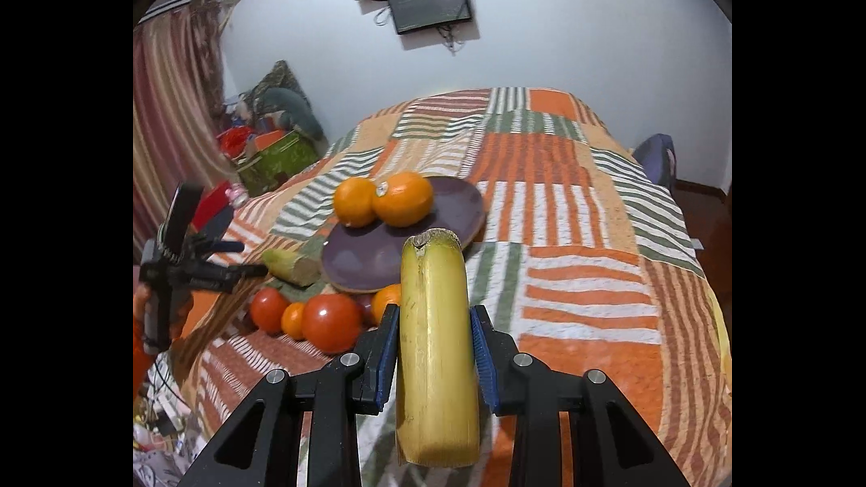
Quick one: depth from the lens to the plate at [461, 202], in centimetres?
27.4 cm or so.

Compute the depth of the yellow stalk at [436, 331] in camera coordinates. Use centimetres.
It's 9.6 cm away.

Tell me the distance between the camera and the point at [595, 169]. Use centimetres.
Roughly 31.8 cm.

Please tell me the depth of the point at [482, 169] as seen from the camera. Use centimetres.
Somewhere near 35.0 cm.

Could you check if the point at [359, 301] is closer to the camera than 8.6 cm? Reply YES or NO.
NO

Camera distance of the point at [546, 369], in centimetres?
I'd say 6.8 cm.

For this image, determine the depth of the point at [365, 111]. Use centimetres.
The point at [365, 111] sits about 136.4 cm away.

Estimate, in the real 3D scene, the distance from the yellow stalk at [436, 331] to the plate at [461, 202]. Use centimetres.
Looks like 19.7 cm.

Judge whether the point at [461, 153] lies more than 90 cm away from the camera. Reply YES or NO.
NO

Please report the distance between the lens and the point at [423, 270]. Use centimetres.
It's 11.3 cm away.

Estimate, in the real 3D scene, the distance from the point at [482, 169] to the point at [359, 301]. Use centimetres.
~25.5 cm

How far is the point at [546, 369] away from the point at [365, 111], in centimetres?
Straight line: 162.0 cm.

